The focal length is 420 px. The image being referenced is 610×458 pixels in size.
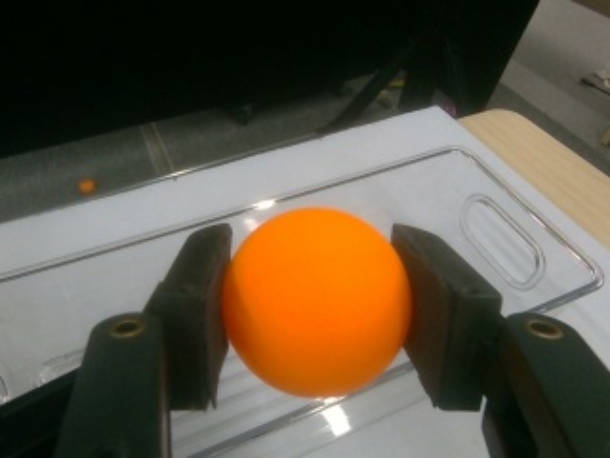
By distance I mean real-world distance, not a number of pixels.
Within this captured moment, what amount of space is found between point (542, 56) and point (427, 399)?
223.1 cm

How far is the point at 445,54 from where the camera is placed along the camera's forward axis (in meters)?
1.294

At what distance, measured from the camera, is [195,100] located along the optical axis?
1337 millimetres

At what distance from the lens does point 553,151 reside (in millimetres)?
397

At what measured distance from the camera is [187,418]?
0.199 m

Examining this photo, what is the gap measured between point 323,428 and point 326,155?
0.209 meters

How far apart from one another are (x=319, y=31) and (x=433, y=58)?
1.230ft

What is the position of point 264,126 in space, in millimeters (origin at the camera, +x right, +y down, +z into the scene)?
(-144, -355, 1438)

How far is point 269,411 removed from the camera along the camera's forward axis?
0.672ft

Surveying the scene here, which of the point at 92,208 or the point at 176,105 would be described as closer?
the point at 92,208

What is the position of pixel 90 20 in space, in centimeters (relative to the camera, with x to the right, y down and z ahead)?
(-55.3, -53.9, 102.3)

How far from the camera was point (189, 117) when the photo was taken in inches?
56.27

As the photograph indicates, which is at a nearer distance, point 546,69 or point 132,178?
point 132,178

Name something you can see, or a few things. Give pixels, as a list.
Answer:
- orange ball (315,302)
- clear tray (528,250)

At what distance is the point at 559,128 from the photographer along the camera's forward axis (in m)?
1.627

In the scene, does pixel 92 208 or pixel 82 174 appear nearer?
pixel 92 208

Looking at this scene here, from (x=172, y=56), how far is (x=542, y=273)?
1.224 m

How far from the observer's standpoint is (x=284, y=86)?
1470 mm
